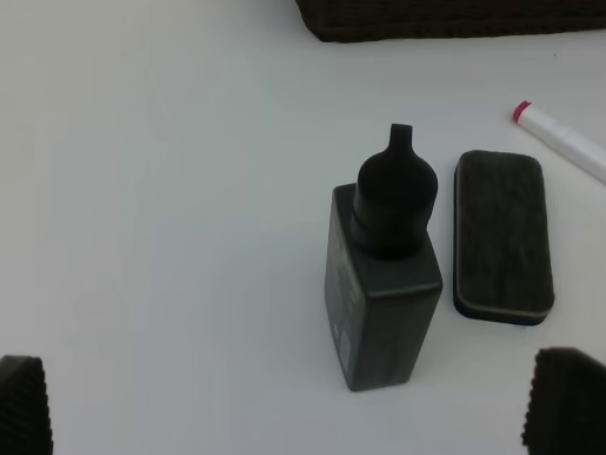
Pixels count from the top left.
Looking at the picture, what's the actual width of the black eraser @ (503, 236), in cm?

Around 5.2 cm across.

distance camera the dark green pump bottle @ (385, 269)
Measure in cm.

About 30.0 cm.

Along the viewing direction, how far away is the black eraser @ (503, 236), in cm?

40.8 cm or so.

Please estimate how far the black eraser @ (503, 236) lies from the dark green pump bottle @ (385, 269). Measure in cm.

approx 13.7 cm

